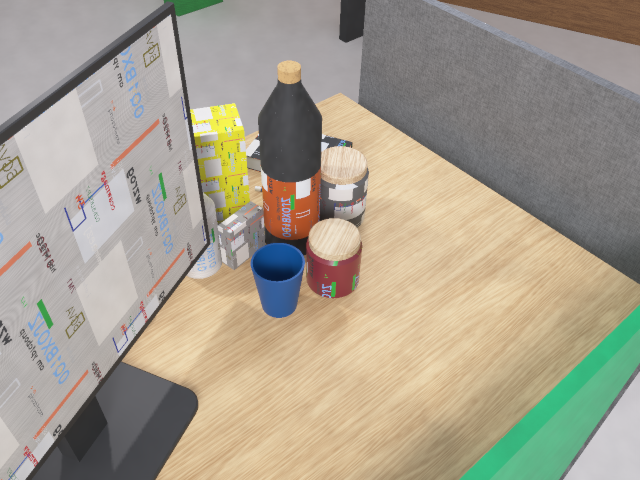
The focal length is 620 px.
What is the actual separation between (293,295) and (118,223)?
29.6 centimetres

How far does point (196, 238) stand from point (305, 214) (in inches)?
6.97

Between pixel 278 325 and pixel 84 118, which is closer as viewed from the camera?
pixel 84 118

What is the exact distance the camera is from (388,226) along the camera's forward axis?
40.91 inches

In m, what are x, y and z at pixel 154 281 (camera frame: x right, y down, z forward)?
(-0.201, 0.050, 0.756)

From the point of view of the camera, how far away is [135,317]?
2.421 ft

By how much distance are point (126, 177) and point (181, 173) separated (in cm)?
10.9

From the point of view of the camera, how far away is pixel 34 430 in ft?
2.022

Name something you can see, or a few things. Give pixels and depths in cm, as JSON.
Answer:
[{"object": "bottle", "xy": [290, 160], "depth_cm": 84.7}, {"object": "box", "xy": [221, 157], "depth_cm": 89.9}, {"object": "jar", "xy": [333, 258], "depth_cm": 86.4}]

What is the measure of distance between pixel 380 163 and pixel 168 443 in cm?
63.3

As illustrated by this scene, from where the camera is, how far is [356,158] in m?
0.975

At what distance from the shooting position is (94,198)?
1.961ft

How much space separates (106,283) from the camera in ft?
2.164

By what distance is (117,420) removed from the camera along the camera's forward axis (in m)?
0.773

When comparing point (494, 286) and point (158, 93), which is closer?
point (158, 93)

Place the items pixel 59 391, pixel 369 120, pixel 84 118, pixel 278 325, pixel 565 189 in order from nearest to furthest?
1. pixel 84 118
2. pixel 59 391
3. pixel 278 325
4. pixel 565 189
5. pixel 369 120

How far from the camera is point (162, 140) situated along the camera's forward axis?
0.680 m

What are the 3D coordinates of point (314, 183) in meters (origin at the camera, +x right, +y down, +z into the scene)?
(-0.008, -0.082, 0.898)
